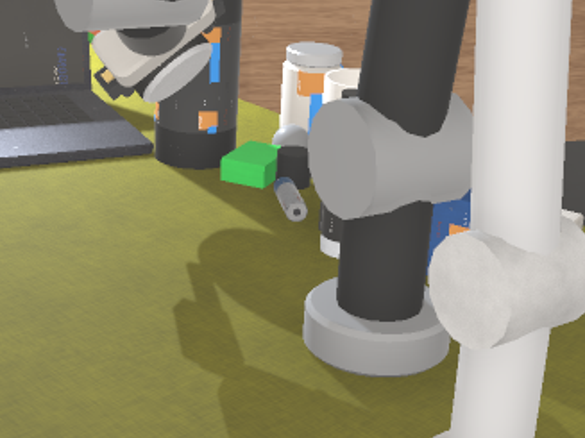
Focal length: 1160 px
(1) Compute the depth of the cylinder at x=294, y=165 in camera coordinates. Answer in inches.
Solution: 46.7 in
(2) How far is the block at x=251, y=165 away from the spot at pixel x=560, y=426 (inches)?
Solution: 19.6 in
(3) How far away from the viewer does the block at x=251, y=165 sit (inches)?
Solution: 46.9 in
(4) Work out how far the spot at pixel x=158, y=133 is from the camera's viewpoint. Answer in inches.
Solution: 49.0 in
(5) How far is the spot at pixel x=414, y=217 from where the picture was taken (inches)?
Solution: 32.4 in
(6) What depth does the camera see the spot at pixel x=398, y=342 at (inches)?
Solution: 32.7 in
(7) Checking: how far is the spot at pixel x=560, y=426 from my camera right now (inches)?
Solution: 31.3 in
